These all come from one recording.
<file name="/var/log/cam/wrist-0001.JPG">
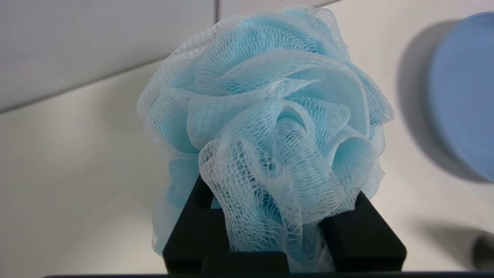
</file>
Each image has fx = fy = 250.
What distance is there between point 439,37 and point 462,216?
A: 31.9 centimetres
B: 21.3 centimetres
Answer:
B
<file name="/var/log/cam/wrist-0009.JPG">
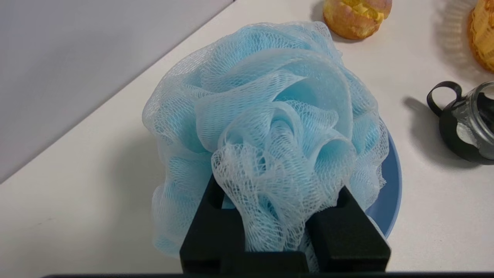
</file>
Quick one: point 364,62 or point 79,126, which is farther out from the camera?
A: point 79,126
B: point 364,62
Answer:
B
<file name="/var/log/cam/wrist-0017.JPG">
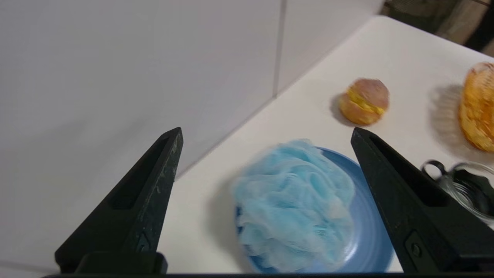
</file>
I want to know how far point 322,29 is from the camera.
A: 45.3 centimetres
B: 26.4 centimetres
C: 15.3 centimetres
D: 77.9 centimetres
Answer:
A
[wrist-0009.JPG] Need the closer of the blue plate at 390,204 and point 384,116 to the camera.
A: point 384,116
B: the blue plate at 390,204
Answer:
B
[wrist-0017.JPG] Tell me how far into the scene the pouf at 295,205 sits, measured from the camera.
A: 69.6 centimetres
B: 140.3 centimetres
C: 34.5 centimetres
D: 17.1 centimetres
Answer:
C
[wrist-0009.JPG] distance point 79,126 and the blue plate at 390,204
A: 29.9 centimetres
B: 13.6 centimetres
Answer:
A
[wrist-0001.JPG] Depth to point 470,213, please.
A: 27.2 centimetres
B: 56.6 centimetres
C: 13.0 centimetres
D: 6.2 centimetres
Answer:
A
